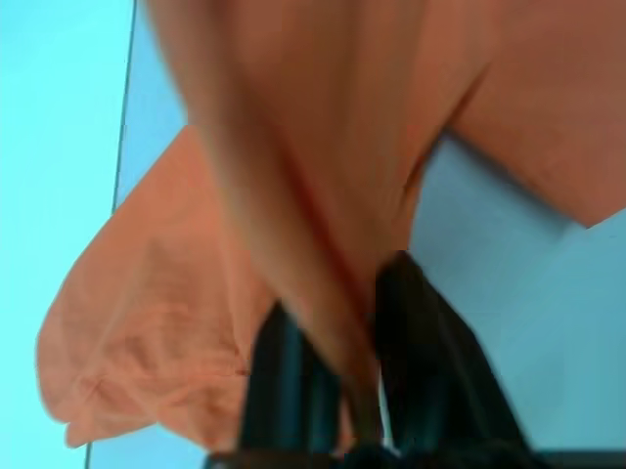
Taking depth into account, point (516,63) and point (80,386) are 22.5 cm apart.
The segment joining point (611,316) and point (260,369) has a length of 13.6 cm.
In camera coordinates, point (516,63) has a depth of 14.3 cm.
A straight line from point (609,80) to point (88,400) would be 24.6 cm long.
